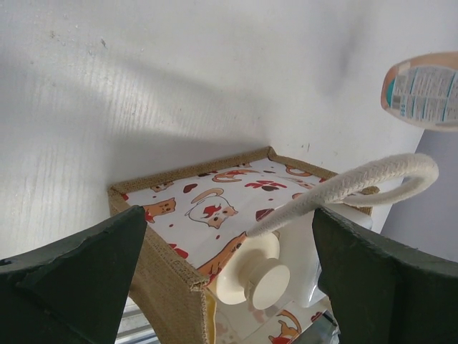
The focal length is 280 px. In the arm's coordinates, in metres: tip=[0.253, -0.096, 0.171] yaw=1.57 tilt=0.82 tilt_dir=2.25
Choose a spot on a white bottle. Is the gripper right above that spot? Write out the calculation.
White bottle: at (253, 276)
Spot straight below the gripper: (125, 144)
Gap right in the picture ≈ 0.032 m
Gap up in the picture ≈ -0.073 m
Picture right, in the arm's axes = (cos(yaw), sin(yaw)) = (cos(1.57), sin(1.57)) = (0.001, 1.000)
Picture up, in the arm's axes = (-sin(yaw), cos(yaw)) = (-1.000, 0.001)
Move = gap right × picture right + gap up × picture up = 0.032 × (0.001, 1.000) + (-0.073) × (-1.000, 0.001) = (0.073, 0.032) m
Goal = tip + move = (0.253, -0.096) + (0.073, 0.032) = (0.326, -0.064) m
Length of the move = √(0.073² + 0.032²) = 0.080 m
Lined up (within 0.02 m)? 0.080 ≥ 0.02, so no
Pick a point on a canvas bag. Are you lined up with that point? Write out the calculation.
Canvas bag: at (175, 266)
Spot straight below the gripper: (125, 144)
Gap right in the picture ≈ -0.022 m, after correcting for the viewing angle (in raw pixels, the point is right of the landing spot)
Gap up in the picture ≈ -0.045 m
Picture right, in the arm's axes = (cos(yaw), sin(yaw)) = (cos(1.57), sin(1.57)) = (0.001, 1.000)
Picture up, in the arm's axes = (-sin(yaw), cos(yaw)) = (-1.000, 0.001)
Move = gap right × picture right + gap up × picture up = -0.022 × (0.001, 1.000) + (-0.045) × (-1.000, 0.001) = (0.045, -0.022) m
Goal = tip + move = (0.253, -0.096) + (0.045, -0.022) = (0.298, -0.118) m
Length of the move = √(0.045² + (-0.022)²) = 0.050 m
Lined up (within 0.02 m)? 0.050 ≥ 0.02, so no
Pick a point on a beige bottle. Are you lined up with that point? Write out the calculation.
Beige bottle: at (420, 86)
Spot straight below the gripper: (125, 144)
Gap right in the picture ≈ 0.304 m
Gap up in the picture ≈ 0.043 m
Picture right, in the arm's axes = (cos(yaw), sin(yaw)) = (cos(1.57), sin(1.57)) = (0.001, 1.000)
Picture up, in the arm's axes = (-sin(yaw), cos(yaw)) = (-1.000, 0.001)
Move = gap right × picture right + gap up × picture up = 0.304 × (0.001, 1.000) + 0.043 × (-1.000, 0.001) = (-0.043, 0.304) m
Goal = tip + move = (0.253, -0.096) + (-0.043, 0.304) = (0.210, 0.208) m
Length of the move = √((-0.043)² + 0.304²) = 0.307 m
Lined up (within 0.02 m)? 0.307 ≥ 0.02, so no
